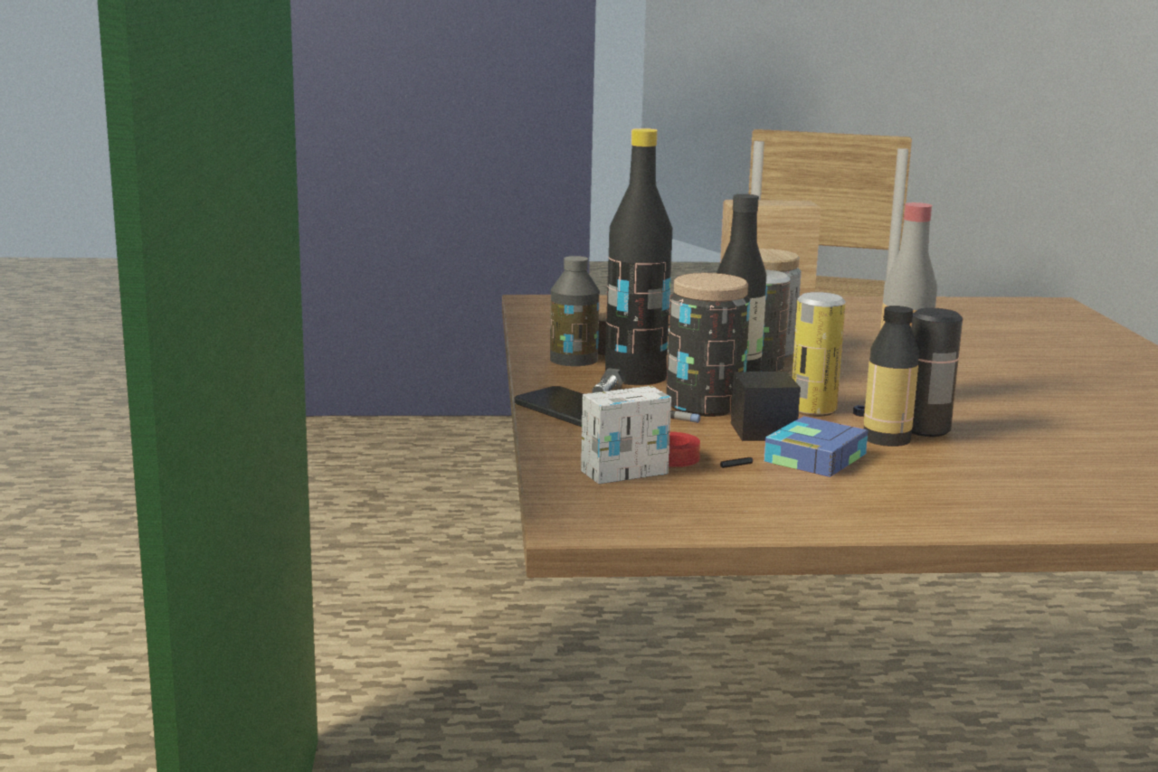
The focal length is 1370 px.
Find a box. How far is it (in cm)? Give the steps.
Position in the image: (816, 446)
Edges: (768, 436), (861, 456)
Span in pixels = sqrt((861 - 768)^2 + (456 - 436)^2) = 95 px
True span ≈ 10.0 cm
Depth = focal length * true span / span in pixels = 1370 * 10.0 / 95 = 144.2 cm
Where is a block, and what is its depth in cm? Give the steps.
Position in the image: (763, 403)
Edges: (732, 406), (799, 406)
Span in pixels = 799 - 732 = 67 px
True span ≈ 7.1 cm
Depth = focal length * true span / span in pixels = 1370 * 7.1 / 67 = 145.2 cm
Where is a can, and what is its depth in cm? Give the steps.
Position in the image: (935, 369)
Edges: (936, 308), (936, 436)
Span in pixels = 436 - 308 = 128 px
True span ≈ 14.0 cm
Depth = focal length * true span / span in pixels = 1370 * 14.0 / 128 = 149.8 cm
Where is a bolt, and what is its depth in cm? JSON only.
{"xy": [610, 381], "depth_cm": 160.4}
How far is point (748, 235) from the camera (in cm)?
159.3
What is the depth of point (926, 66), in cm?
511.7
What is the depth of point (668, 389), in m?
1.564
